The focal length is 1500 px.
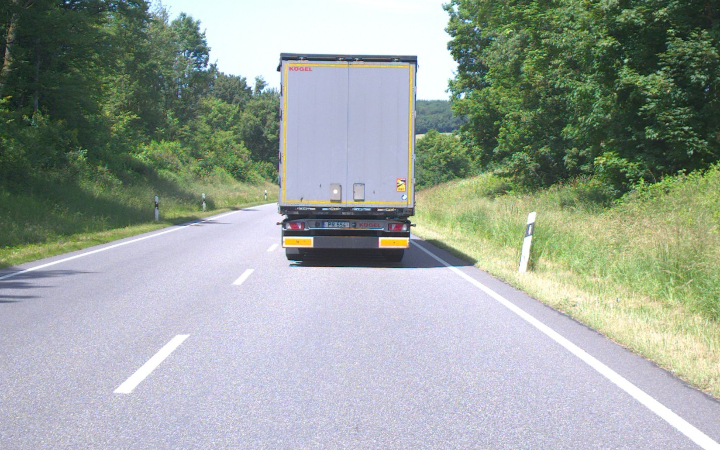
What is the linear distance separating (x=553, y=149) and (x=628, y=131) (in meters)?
19.8

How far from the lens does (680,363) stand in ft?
41.7

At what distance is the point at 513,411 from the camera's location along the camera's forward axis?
10.3 metres

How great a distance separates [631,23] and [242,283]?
18.1m

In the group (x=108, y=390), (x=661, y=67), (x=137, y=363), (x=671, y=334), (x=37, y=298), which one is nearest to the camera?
(x=108, y=390)

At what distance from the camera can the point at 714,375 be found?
11.8m

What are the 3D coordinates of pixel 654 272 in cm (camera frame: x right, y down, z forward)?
(452, 73, 2295)

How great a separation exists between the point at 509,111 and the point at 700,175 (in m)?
37.7

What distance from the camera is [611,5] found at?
1727 inches

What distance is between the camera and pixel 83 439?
9.10m

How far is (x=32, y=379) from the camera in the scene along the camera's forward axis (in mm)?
11734

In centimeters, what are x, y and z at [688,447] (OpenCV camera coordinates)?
(193, 130, 880)

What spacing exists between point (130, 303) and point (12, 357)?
595 cm

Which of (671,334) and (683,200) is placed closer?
(671,334)

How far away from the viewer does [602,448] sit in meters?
8.83

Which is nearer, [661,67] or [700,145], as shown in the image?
[700,145]

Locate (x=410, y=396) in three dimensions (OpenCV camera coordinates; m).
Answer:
(0.37, 1.24, 10.88)

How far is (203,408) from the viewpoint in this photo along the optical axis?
10347 mm

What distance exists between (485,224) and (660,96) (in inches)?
477

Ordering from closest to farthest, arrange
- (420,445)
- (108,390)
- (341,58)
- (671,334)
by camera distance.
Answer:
(420,445), (108,390), (671,334), (341,58)

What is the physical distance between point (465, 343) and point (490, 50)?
63477 millimetres

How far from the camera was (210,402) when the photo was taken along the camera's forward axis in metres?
10.5

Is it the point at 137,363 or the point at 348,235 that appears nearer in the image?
the point at 137,363
